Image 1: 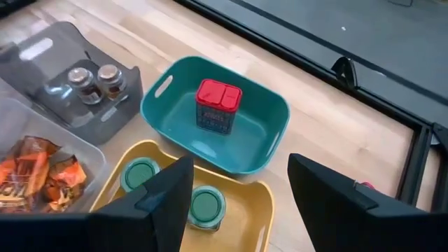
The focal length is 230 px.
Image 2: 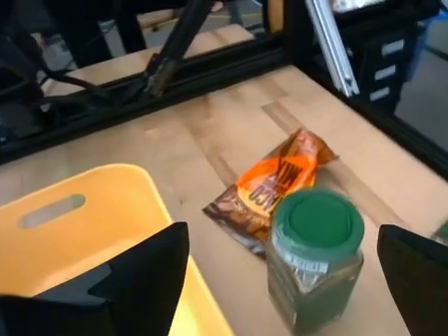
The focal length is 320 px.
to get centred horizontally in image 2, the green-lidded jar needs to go left.
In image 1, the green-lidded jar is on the left.
